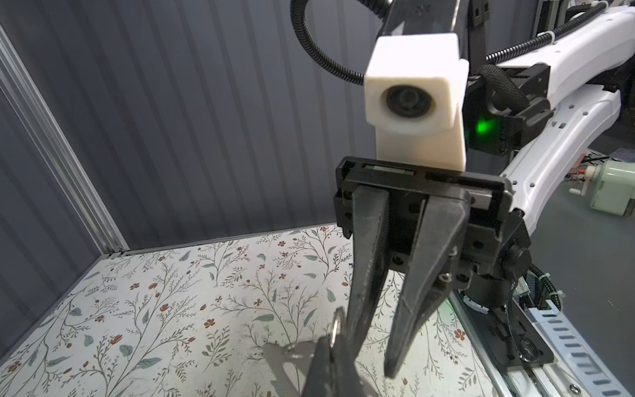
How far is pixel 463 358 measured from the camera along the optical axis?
0.345m

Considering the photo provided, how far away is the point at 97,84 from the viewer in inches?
22.14

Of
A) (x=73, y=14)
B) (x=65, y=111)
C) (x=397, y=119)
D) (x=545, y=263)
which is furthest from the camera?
(x=65, y=111)

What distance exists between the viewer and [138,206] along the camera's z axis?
690mm

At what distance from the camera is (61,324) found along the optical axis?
0.511 meters

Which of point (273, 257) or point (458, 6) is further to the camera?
point (273, 257)

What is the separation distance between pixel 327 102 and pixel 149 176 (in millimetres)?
438

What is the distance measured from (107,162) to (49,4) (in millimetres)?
279

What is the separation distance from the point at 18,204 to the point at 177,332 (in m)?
0.395

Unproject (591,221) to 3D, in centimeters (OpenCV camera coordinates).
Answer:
(52.5, 4.1, 50.1)

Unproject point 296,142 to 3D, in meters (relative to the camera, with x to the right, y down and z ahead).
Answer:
(-0.046, -0.116, 0.617)

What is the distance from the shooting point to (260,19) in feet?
1.670

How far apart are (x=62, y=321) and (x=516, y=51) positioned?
77.7 centimetres

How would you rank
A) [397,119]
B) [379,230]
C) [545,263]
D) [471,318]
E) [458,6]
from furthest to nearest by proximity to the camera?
[545,263] > [471,318] > [379,230] > [397,119] > [458,6]

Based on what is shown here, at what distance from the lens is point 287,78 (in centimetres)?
55.6

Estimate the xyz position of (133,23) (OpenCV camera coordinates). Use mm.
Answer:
(-334, -298, 514)

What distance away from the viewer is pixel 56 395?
401 millimetres

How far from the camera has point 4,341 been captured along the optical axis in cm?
49.9

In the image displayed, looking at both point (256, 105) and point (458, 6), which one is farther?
point (256, 105)

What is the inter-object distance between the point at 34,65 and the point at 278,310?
63.2cm

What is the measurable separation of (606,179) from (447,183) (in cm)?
58.2

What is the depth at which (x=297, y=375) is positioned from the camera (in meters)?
0.365

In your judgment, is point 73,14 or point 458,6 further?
point 73,14
